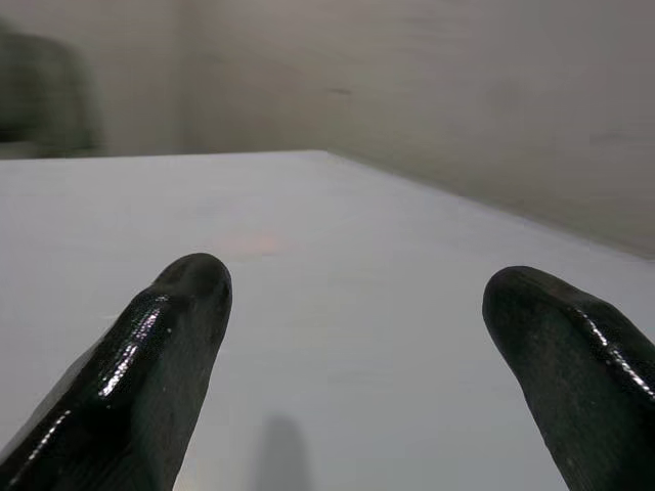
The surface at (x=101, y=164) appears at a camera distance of 82.9 cm.
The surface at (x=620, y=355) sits 6.4 cm from the camera.
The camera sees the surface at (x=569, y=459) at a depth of 7.1 cm.
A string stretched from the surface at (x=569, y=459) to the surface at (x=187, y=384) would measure 6.9 cm.
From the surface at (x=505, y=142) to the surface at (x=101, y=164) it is 80.0 cm.
